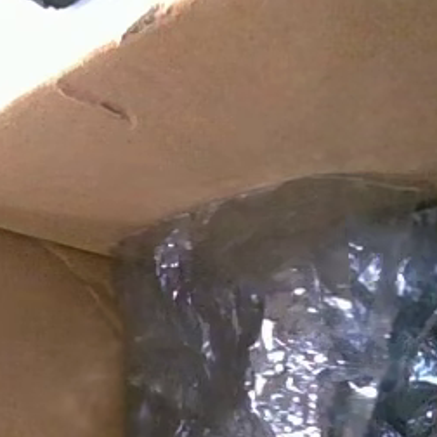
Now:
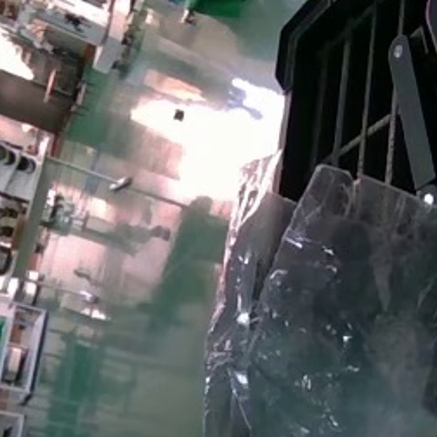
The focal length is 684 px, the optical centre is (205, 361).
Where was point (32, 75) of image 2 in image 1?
out of view
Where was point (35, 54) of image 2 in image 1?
out of view
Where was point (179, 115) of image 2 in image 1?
out of view
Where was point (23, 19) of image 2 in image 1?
out of view
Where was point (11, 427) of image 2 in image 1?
out of view
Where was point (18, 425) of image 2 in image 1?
out of view
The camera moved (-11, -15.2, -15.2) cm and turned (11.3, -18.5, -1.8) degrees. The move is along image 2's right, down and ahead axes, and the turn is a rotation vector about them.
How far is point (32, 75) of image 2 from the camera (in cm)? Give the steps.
Same point in image 1: out of view, so can't triangulate
Estimated depth ≈ 657.3 cm
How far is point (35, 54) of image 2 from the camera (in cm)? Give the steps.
Same point in image 1: out of view, so can't triangulate
Estimated depth ≈ 638.4 cm
